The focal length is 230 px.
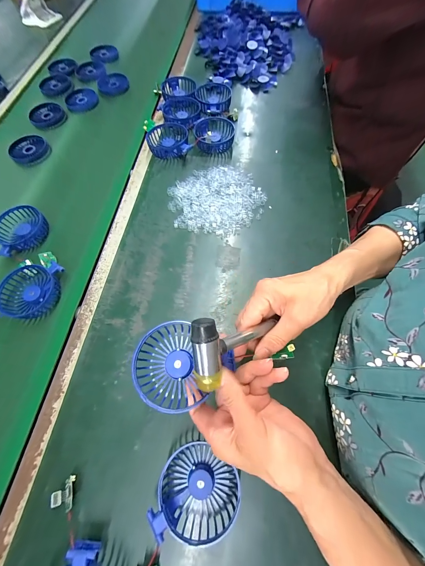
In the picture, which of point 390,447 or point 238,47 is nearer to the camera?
point 390,447

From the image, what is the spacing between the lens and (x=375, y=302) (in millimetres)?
264

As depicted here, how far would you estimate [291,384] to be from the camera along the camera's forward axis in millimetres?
330

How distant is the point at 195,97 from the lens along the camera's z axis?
0.55 meters

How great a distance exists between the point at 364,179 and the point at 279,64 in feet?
1.29

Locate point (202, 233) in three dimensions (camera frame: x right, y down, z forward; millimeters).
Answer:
(-18, -92, 420)

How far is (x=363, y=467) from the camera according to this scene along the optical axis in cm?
22.8

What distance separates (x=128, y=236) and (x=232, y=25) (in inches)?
28.63

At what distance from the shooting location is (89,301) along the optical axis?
1.238ft

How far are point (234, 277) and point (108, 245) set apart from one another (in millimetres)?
240

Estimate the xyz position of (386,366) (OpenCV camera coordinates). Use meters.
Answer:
(0.171, 0.082, 0.224)

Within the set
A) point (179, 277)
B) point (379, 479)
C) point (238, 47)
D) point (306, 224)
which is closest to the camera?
point (379, 479)

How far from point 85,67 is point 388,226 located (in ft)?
2.89

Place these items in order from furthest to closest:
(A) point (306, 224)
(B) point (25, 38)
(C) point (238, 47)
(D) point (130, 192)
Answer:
1. (B) point (25, 38)
2. (C) point (238, 47)
3. (D) point (130, 192)
4. (A) point (306, 224)

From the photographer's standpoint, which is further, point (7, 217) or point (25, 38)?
point (25, 38)

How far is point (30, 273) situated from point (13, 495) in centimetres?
30.8

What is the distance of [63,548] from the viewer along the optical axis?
267 millimetres

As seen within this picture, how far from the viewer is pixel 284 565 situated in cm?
24.6

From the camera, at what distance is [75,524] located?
265mm

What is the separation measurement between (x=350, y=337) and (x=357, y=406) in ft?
0.25

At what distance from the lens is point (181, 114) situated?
1.764ft

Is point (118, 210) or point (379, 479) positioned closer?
point (379, 479)

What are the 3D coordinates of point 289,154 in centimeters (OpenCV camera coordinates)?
(16.7, -28.0, 49.5)
